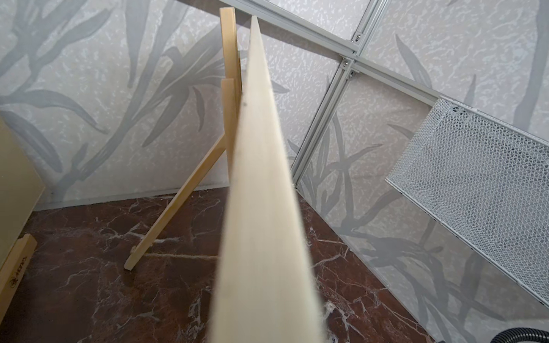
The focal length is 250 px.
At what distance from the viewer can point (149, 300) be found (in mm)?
366

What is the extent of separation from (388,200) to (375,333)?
0.284 metres

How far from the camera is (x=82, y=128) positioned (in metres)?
0.401

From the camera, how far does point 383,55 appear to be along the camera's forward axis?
63.8cm

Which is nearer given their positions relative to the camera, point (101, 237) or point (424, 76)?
point (101, 237)

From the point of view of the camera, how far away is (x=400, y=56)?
2.004 ft

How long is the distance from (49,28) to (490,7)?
744 mm

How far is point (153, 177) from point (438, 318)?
680 mm

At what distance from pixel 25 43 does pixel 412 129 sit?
28.08 inches

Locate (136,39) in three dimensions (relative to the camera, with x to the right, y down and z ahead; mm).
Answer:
(-217, -193, 374)

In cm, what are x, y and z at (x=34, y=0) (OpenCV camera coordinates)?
(-29.7, -19.8, 28.4)

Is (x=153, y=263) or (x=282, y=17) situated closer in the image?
(x=153, y=263)

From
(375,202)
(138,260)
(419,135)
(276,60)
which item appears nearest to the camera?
(138,260)

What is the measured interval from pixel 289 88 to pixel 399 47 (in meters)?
0.277

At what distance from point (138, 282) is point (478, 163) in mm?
630

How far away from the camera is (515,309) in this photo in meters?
0.511

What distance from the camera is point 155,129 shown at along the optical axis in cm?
48.1

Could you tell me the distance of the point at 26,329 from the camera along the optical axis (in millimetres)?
288

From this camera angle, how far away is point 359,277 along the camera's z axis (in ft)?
1.923

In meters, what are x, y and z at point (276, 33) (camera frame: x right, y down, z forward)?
(0.004, -0.275, 0.521)

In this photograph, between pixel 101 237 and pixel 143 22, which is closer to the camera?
pixel 143 22

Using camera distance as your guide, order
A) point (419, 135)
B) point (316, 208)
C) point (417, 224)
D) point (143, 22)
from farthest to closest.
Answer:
point (316, 208)
point (417, 224)
point (419, 135)
point (143, 22)

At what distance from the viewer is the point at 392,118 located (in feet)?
2.087
